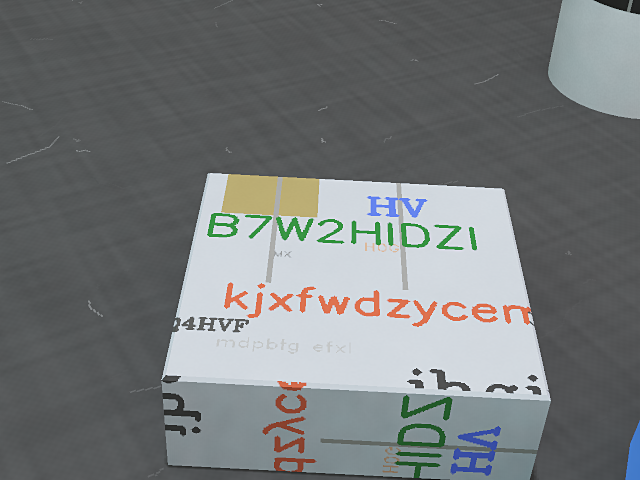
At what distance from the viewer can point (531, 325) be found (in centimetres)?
22.0

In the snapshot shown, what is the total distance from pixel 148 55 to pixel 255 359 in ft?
0.682

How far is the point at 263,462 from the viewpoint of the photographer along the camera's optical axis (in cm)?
21.7

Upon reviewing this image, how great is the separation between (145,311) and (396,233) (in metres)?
0.071

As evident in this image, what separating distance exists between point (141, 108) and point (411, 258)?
5.90 inches

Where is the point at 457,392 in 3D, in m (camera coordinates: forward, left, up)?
(0.202, -0.029, -0.032)

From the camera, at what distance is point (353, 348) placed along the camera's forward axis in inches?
8.31

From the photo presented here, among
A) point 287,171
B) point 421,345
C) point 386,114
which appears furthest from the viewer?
point 386,114

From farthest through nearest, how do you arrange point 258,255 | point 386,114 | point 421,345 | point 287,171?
point 386,114 → point 287,171 → point 258,255 → point 421,345

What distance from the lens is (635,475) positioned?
0.193m

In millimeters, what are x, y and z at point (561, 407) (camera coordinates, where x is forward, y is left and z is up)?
(239, -60, -41)

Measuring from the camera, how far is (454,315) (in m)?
0.221

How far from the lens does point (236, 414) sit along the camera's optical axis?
0.681ft

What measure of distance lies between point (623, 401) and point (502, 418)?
0.052 meters

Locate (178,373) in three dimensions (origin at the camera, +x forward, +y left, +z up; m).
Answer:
(0.203, 0.030, -0.028)

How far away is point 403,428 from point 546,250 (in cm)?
10.3

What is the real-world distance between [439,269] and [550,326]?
47 millimetres

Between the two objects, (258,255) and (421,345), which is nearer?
(421,345)

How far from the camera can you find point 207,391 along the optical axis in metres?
0.204

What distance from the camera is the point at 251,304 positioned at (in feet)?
0.726

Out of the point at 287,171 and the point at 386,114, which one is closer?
the point at 287,171

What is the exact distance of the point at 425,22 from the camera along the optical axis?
1.374 ft

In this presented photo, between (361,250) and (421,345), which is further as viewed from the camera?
(361,250)
